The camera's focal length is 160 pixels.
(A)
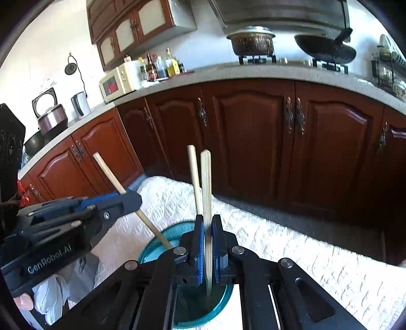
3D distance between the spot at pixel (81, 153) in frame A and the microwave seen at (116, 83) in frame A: 70 cm
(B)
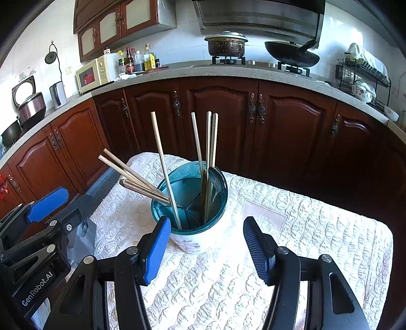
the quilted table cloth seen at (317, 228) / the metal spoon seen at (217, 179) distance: 25 cm
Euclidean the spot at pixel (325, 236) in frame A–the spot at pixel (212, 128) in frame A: 86 cm
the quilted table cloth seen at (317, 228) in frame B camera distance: 26 cm
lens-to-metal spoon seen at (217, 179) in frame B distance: 23 cm
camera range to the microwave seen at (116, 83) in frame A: 101 cm
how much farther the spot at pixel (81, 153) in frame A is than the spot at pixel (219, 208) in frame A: 55 cm
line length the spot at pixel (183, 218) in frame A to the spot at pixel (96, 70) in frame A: 181 cm
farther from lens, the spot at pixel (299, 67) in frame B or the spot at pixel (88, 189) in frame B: The spot at pixel (88, 189) in frame B
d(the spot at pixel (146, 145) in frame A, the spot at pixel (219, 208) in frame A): 99 cm
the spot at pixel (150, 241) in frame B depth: 9 cm
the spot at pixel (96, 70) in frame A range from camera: 105 cm
